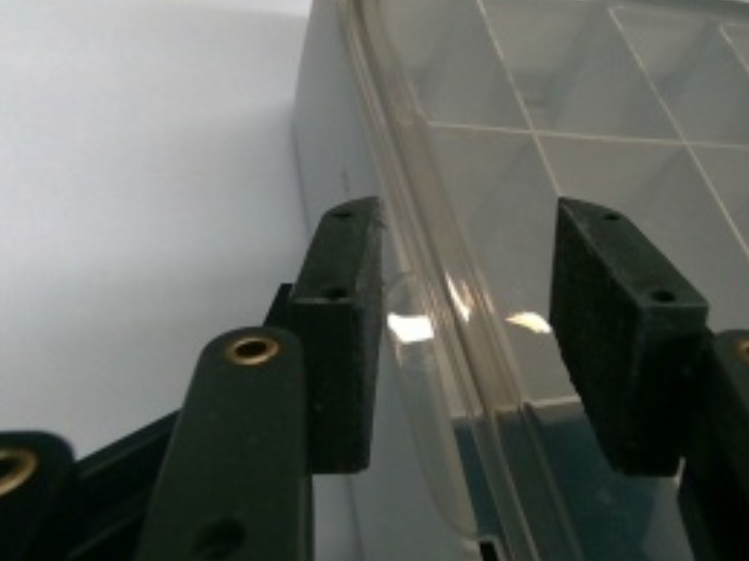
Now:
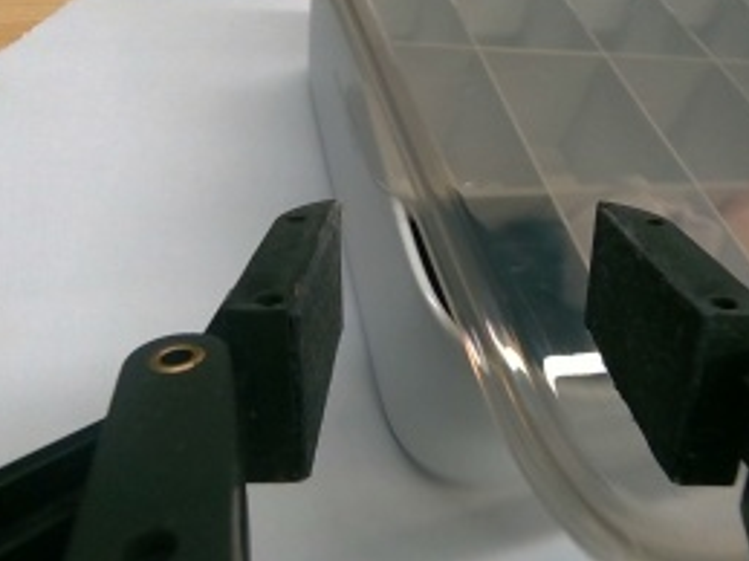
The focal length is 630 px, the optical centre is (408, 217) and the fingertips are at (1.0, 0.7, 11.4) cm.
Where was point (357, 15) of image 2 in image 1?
[383, 87]
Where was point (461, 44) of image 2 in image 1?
[514, 127]
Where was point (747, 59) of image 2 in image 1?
out of view
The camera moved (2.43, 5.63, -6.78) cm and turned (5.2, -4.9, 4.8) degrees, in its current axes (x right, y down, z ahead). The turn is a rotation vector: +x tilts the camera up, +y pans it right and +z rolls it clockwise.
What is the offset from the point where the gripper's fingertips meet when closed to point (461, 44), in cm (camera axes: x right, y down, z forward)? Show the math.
In image 1: (514, 127)
Lens distortion: small
With the camera's turn undone = (514, 127) rotated by (-5.2, 4.9, -4.8) degrees = (563, 173)
Disparity in y = 173 - 44 = 129 px
Pixels from centre = 173 - 217 = -44 px
Depth = (focal length × move down - pixels from centre × move ahead) / disparity = (630 × 5.63 - (-44) × (-6.78)) / 129 = (3546.9 - 298.32) / 129 = 3248.58 / 129 = 25.2 cm
Right of the camera = (x - centre x) × depth / focal length = (461 - 408) × 25.2 / 630 = 2.1 cm
Down from the camera = (y - centre y) × depth / focal length = (44 - 217) × 25.2 / 630 = -6.9 cm
Offset = (right, down, depth) - fingertips = (2.1, -6.9, 25.2) - (1.0, 0.7, 11.4) = (1.1, -7.6, 13.8) cm
Would closing now pinch that exact spot? no
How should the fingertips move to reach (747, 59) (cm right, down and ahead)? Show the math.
In image 1: out of view, so can't triangulate
Depth by eye ≈ 30.4 cm
Right of the camera ≈ 16.5 cm
Down from the camera ≈ -7.7 cm
Offset = (right, down, depth) - fingertips = (16.5, -7.7, 30.4) - (1.0, 0.7, 11.4) = (15.5, -8.4, 19.0) cm
Would closing now pinch that exact spot? no
